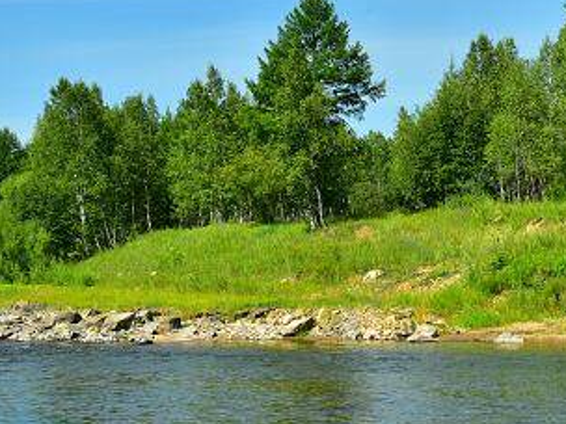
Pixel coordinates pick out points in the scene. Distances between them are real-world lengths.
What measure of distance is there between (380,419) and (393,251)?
3996 centimetres

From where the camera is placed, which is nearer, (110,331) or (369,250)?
(110,331)

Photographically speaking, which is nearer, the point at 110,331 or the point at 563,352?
the point at 563,352

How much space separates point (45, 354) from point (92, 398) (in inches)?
606

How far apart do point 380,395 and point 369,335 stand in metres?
19.8

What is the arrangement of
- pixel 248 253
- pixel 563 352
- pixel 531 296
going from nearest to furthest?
pixel 563 352, pixel 531 296, pixel 248 253

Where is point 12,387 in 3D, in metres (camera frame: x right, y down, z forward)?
(-8.99, 5.85, 36.75)

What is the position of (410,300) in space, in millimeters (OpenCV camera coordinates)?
(6981, 4838, 58044)

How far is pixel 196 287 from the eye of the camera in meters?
71.9

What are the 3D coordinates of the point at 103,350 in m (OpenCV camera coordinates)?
(-8.16, 6.33, 49.94)

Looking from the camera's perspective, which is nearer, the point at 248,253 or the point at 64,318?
the point at 64,318

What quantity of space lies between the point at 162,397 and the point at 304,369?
779 centimetres

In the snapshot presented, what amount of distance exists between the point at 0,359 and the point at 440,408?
75.3 feet

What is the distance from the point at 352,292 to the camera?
62192 millimetres

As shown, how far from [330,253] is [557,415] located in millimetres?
43409

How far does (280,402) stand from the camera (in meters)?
31.9

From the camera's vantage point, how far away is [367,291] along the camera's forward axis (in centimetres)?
6261

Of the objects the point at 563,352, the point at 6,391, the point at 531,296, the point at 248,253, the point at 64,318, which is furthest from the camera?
the point at 248,253

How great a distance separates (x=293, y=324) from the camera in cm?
5530

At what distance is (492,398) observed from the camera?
3088 centimetres

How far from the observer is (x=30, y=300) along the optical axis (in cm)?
7395

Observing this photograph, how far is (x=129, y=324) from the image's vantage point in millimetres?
59017

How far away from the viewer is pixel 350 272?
220ft
